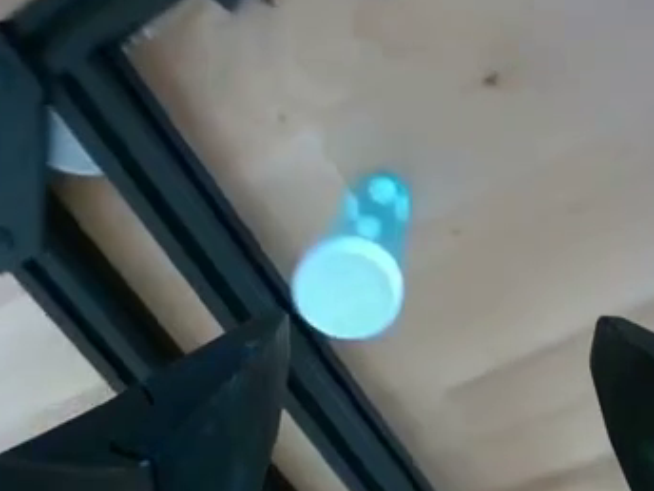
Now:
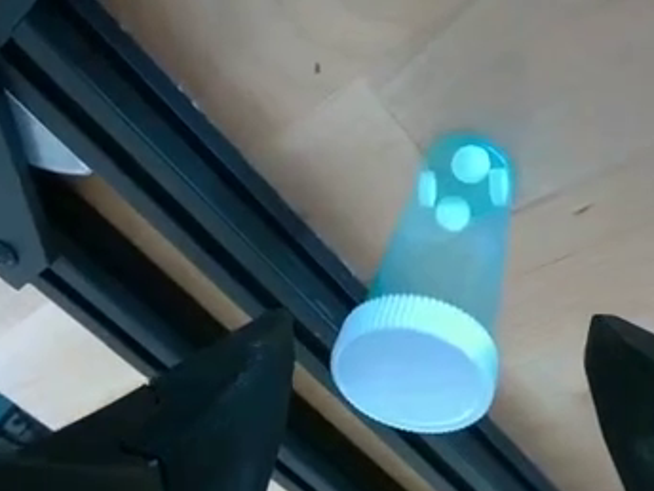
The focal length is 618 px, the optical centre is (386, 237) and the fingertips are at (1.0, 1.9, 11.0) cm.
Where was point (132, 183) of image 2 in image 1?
[134, 186]
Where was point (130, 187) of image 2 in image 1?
[132, 189]
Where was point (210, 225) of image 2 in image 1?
[190, 227]
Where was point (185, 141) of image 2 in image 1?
[178, 164]
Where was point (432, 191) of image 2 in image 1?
[355, 209]
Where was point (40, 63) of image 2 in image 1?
[87, 89]
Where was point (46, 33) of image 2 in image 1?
[96, 70]
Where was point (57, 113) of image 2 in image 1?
[88, 127]
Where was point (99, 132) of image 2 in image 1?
[118, 144]
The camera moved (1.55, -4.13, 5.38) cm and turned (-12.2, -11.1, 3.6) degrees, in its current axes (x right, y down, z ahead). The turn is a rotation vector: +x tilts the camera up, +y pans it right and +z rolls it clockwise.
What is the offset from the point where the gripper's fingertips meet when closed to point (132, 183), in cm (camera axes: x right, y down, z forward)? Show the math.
Match in image 1: (134, 186)
Lens distortion: small
Without the rotation = (134, 186) rotated by (12.2, 11.1, -3.6) degrees = (252, 68)
Disparity in x = 252 - 132 = 120 px
Pixels from centre = 252 - 386 = -134 px
Depth = (focal length · move right - pixels from centre · move ahead) / disparity = (618 · 1.55 - (-134) · 5.38) / 120 = (957.9 - (-720.92)) / 120 = 1678.82 / 120 = 14.0 cm
Right of the camera = (x - centre x) · depth / focal length = (132 - 386) · 14.0 / 618 = -5.8 cm
Down from the camera = (y - centre y) · depth / focal length = (183 - 237) · 14.0 / 618 = -1.2 cm
Offset = (right, down, depth) - fingertips = (-5.8, -1.2, 14.0) - (1.0, 1.9, 11.0) = (-6.8, -3.1, 3.0) cm
Is that point where the fingertips would close? no
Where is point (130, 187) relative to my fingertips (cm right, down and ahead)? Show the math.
Match in image 1: (132, 189)
Lens distortion: small
Without the rotation = (132, 189) rotated by (12.2, 11.1, -3.6) degrees = (250, 71)
Disparity in x = 250 - 130 = 120 px
Pixels from centre = 250 - 386 = -136 px
Depth = (focal length · move right - pixels from centre · move ahead) / disparity = (618 · 1.55 - (-136) · 5.38) / 120 = (957.9 - (-731.68)) / 120 = 1689.58 / 120 = 14.1 cm
Right of the camera = (x - centre x) · depth / focal length = (130 - 386) · 14.1 / 618 = -5.8 cm
Down from the camera = (y - centre y) · depth / focal length = (187 - 237) · 14.1 / 618 = -1.1 cm
Offset = (right, down, depth) - fingertips = (-5.8, -1.1, 14.1) - (1.0, 1.9, 11.0) = (-6.8, -3.0, 3.1) cm
Is that point where the fingertips would close? no
